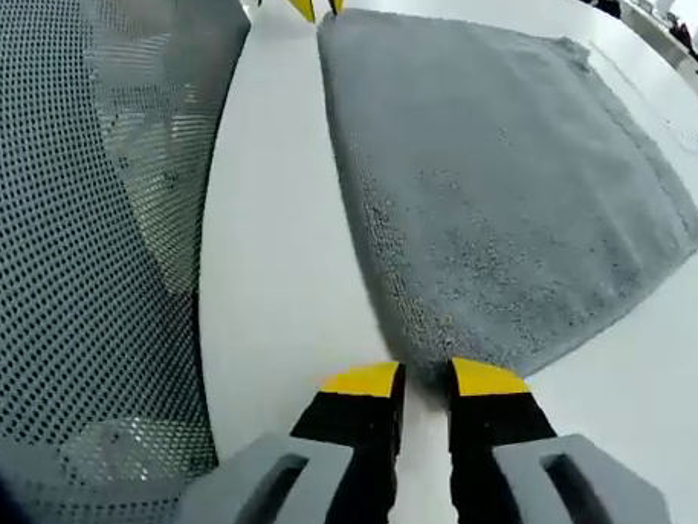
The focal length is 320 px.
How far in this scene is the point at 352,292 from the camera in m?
0.152

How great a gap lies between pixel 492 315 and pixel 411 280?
45mm

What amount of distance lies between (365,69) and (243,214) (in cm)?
15.8

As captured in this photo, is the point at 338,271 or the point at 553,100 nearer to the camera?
the point at 338,271

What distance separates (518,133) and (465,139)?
53mm

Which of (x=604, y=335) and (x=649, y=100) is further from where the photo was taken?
(x=649, y=100)

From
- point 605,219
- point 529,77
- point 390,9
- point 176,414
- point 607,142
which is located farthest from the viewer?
point 390,9

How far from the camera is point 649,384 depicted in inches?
4.99

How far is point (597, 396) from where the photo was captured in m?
0.128

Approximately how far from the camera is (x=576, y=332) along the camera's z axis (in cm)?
14.4

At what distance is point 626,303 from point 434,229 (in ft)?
0.462

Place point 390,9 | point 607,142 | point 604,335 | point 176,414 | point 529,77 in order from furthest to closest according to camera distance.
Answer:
point 390,9 → point 529,77 → point 607,142 → point 604,335 → point 176,414

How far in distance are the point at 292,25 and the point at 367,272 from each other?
0.275 meters

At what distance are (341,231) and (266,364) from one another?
0.249ft

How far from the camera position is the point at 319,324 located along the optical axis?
5.70 inches

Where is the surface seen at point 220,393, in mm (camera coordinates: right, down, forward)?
(-59, 59, 129)

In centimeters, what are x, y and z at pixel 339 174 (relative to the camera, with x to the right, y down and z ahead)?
(-0.6, -4.9, 18.0)

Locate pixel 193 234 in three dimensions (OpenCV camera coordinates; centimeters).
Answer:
(-8.5, -1.2, 16.1)

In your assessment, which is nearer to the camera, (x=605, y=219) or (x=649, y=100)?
(x=605, y=219)

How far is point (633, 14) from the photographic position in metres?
1.416

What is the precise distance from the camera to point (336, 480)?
0.050 m

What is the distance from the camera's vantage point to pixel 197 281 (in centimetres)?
15.2

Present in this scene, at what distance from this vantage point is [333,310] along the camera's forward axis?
0.148 m
